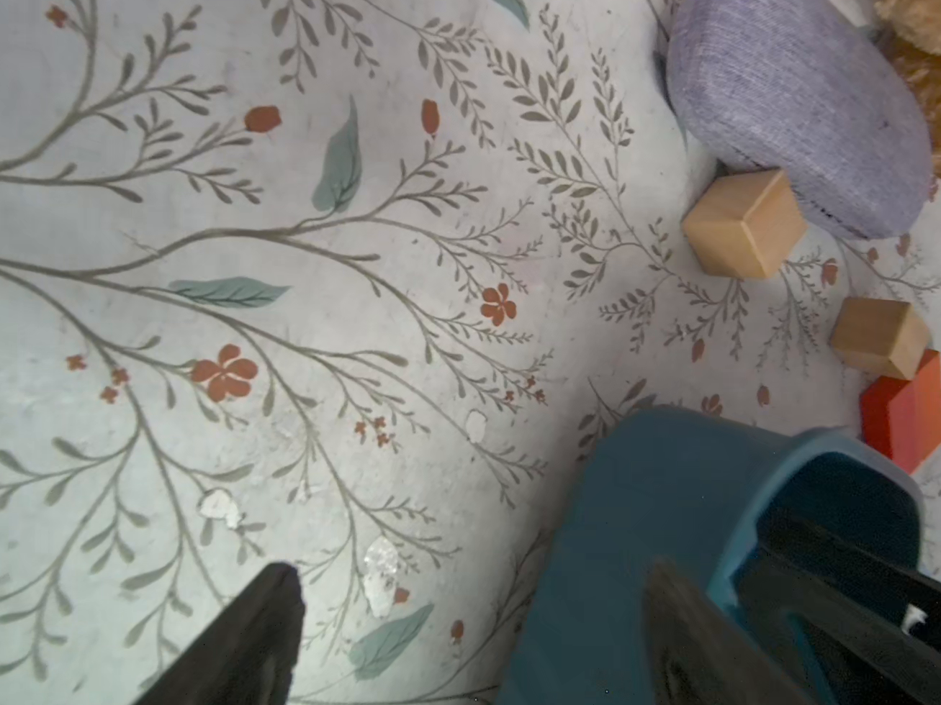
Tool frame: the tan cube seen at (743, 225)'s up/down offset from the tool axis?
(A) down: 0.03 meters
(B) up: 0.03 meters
(B) up: 0.03 meters
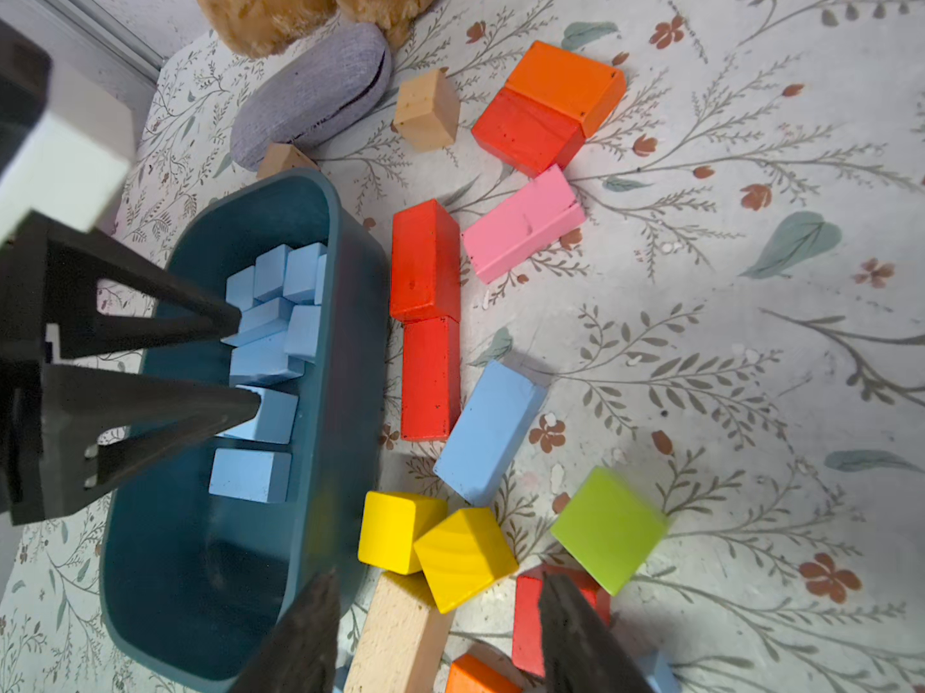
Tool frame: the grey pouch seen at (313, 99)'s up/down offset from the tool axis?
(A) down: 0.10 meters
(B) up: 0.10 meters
(B) up: 0.10 meters
